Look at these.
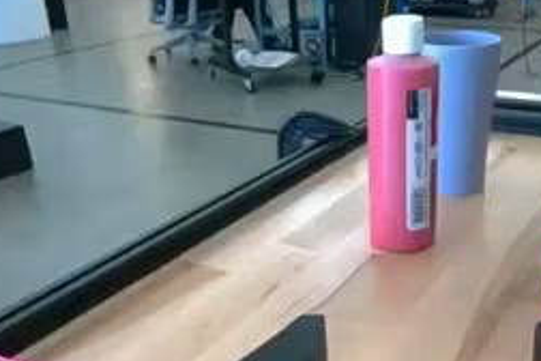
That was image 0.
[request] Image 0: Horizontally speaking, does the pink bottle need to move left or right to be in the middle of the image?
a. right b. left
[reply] b.
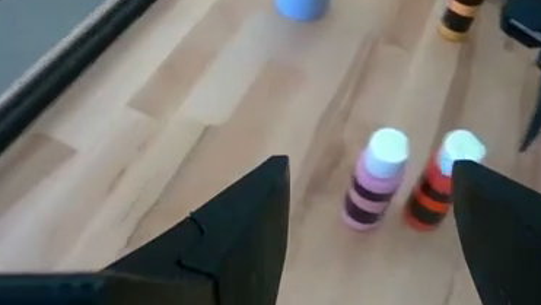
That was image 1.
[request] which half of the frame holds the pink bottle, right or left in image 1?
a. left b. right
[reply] b.
